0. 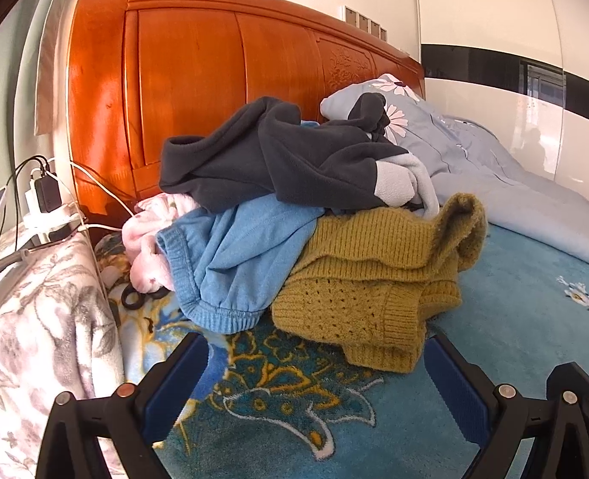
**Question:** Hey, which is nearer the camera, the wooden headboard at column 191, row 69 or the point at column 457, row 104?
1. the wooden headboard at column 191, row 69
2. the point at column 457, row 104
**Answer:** 1

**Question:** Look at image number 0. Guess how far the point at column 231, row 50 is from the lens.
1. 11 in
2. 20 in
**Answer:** 2

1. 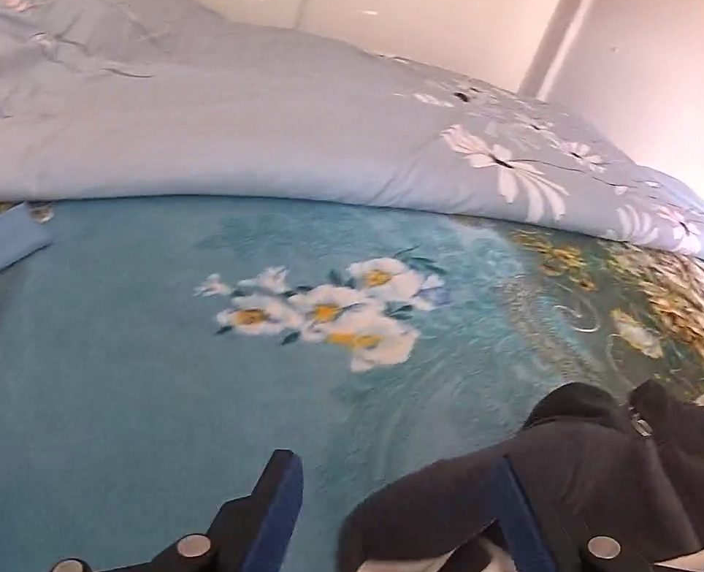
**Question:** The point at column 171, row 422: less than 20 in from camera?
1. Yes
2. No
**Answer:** 1

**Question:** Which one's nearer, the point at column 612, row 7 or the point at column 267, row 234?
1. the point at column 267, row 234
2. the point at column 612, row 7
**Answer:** 1

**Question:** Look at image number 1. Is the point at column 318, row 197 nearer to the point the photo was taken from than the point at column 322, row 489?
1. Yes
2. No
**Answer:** 2

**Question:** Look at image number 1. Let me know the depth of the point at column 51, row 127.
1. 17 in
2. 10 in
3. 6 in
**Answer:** 1

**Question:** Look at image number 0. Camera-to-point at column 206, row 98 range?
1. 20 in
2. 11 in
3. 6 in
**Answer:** 1

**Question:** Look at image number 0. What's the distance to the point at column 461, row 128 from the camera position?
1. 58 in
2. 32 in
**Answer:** 2

